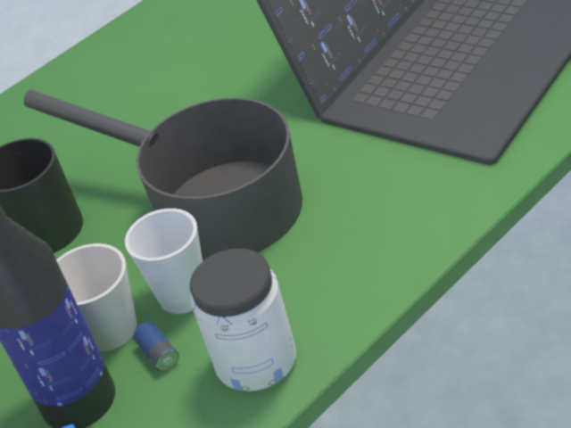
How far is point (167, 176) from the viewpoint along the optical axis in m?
1.241

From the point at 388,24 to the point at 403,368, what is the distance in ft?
2.650

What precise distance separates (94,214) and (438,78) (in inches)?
17.56

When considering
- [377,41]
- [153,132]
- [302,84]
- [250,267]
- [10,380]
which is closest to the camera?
[250,267]

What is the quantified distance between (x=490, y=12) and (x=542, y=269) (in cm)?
83.8

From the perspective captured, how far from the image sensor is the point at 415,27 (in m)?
1.404

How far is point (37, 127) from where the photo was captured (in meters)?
1.418

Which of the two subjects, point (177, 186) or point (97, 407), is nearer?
point (97, 407)

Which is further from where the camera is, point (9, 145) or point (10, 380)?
point (9, 145)

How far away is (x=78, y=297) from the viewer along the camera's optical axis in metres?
1.114

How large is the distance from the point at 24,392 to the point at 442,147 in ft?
1.730

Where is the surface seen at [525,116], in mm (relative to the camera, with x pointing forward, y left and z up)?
(1232, -274, 112)

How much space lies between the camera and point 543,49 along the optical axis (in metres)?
1.316

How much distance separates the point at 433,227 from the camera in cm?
114.2

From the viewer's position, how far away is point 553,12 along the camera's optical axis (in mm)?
1370

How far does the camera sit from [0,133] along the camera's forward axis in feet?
4.676

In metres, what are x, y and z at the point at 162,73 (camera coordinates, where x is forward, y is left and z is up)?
(1.457, 0.166, 0.191)
